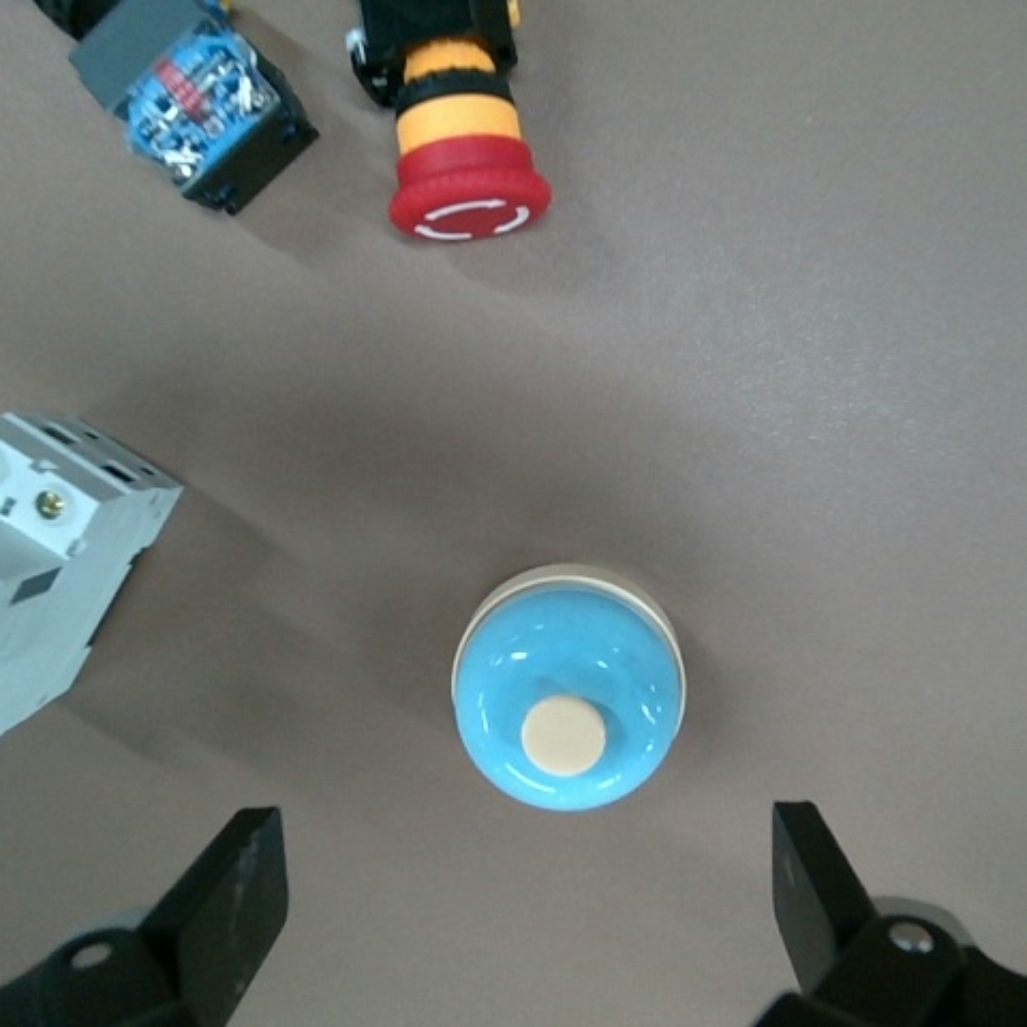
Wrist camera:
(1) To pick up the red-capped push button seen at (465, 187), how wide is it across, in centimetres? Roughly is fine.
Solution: 3
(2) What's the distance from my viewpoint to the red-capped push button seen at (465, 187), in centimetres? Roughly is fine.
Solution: 18
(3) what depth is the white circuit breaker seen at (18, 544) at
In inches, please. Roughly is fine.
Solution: 7
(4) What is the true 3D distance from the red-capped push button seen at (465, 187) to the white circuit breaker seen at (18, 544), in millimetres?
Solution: 127
